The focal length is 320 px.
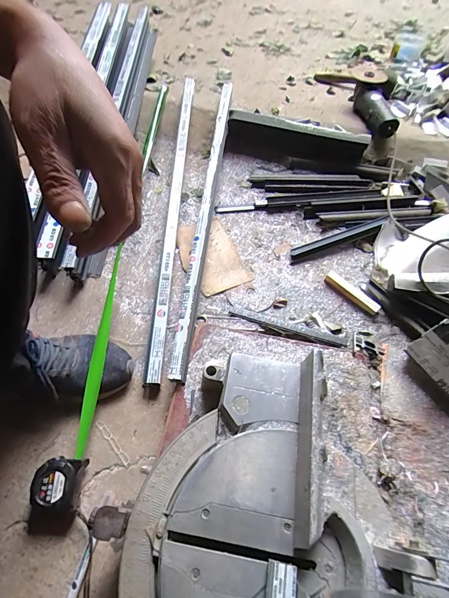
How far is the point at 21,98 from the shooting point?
0.672 feet

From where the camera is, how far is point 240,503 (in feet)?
1.304

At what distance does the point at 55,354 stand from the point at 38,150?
39.4 cm

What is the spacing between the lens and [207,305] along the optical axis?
0.673m

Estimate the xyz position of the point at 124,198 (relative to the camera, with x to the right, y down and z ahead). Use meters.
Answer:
(-0.072, -0.072, 0.233)

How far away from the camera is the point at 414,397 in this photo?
0.573m

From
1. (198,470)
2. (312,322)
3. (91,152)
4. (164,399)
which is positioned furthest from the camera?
(312,322)

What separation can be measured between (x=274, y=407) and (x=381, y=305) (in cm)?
35.2

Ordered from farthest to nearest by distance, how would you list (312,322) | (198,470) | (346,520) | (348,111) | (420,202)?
(348,111) > (420,202) > (312,322) > (198,470) > (346,520)

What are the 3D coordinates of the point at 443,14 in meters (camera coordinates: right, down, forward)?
(1.046, -1.357, 1.548)

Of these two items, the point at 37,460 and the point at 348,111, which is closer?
the point at 37,460

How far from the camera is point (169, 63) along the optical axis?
1179 millimetres

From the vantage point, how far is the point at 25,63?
210 millimetres

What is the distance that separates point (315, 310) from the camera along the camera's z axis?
26.40 inches

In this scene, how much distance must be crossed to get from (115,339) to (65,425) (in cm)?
16.3

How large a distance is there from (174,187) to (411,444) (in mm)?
708

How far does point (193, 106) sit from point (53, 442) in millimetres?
956

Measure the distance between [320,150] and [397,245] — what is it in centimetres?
33.6

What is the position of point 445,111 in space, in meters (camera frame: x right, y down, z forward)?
(0.625, -0.530, 0.918)

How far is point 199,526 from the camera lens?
383 millimetres

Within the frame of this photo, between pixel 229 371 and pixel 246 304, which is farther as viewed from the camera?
pixel 246 304

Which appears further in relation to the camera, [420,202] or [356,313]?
[420,202]

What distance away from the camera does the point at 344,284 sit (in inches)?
27.62
